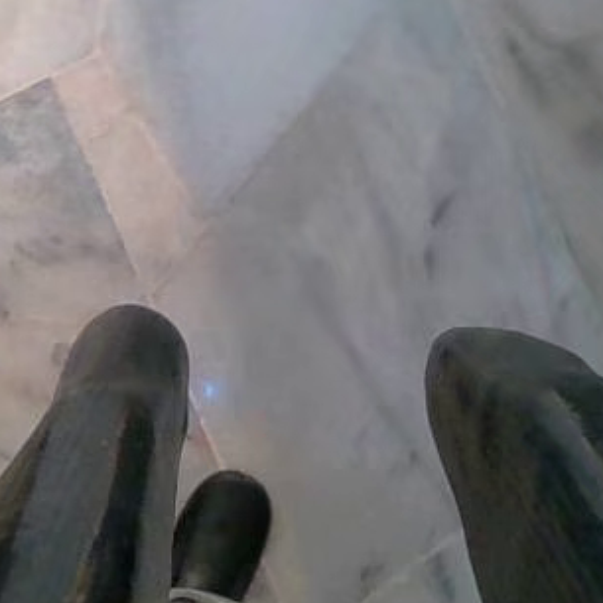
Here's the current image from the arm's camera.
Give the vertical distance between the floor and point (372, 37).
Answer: Its height is 0.0 inches.
